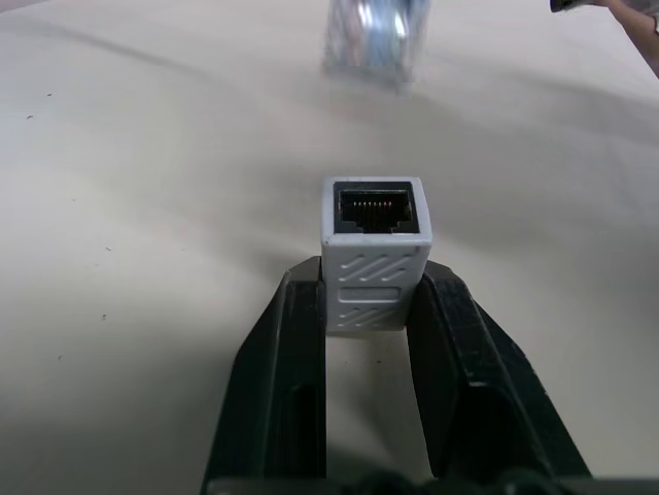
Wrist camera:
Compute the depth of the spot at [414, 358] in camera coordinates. approx. 3.4 inches
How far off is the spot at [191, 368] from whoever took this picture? approx. 3.6 inches
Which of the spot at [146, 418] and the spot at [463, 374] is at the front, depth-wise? the spot at [463, 374]
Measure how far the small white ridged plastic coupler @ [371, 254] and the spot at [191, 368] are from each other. approx. 2.0 inches
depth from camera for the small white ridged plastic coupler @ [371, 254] approx. 3.0 inches
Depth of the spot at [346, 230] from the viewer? approx. 3.1 inches
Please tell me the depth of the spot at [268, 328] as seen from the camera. approx. 2.8 inches
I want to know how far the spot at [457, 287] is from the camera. approx. 3.2 inches
